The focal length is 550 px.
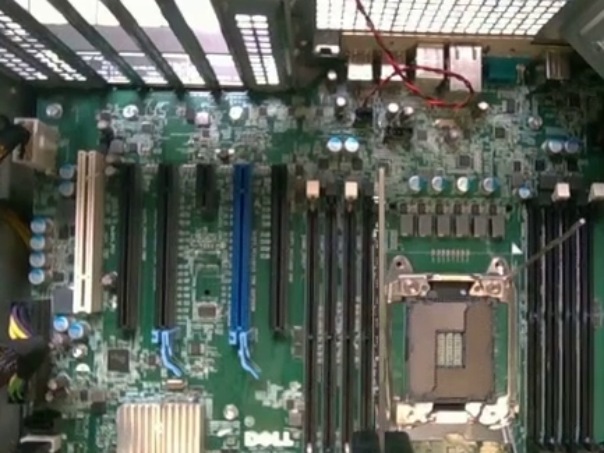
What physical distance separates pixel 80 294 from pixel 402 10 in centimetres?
21.6

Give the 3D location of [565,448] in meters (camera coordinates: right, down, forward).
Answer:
(0.145, 0.122, 0.288)

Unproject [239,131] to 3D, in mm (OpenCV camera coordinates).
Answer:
(-35, -53, 314)

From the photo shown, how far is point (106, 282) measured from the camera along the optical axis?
0.973ft

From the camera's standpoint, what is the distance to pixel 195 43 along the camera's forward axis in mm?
253

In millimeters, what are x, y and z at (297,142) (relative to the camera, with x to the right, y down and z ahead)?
(-2, -47, 312)

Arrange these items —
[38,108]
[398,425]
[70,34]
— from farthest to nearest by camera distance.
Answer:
1. [38,108]
2. [398,425]
3. [70,34]

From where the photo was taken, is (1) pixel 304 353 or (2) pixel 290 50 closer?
(2) pixel 290 50

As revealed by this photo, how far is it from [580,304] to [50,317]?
0.295 metres

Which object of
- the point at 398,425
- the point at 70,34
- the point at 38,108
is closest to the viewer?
the point at 70,34

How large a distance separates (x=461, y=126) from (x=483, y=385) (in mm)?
147

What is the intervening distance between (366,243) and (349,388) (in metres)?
0.081

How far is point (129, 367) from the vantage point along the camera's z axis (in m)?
0.305

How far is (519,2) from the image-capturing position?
0.240m

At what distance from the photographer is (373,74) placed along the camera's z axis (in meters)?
0.306

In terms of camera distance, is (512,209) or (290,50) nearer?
(290,50)

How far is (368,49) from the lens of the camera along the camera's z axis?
0.295 m

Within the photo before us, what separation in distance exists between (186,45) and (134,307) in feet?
0.463

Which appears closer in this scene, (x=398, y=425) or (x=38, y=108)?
(x=398, y=425)

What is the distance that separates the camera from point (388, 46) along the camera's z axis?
0.950 ft

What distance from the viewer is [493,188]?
300mm

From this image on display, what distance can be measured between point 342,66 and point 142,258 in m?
0.155

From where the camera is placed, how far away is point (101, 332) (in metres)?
0.307
